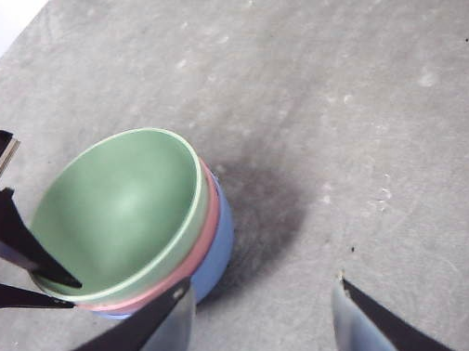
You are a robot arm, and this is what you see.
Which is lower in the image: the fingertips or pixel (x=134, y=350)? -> pixel (x=134, y=350)
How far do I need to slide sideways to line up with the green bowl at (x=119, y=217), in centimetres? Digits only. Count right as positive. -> -13.7
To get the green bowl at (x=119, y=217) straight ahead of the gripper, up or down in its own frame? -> down
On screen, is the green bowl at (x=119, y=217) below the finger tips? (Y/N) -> N
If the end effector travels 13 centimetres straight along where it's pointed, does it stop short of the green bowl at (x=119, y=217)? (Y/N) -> Y
